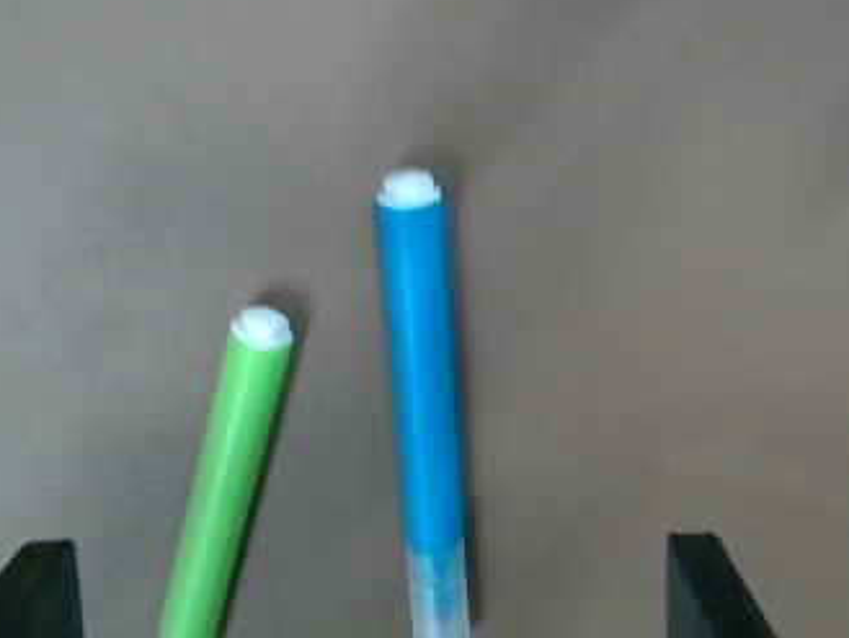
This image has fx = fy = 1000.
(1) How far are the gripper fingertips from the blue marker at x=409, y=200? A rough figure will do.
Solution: About 3 inches
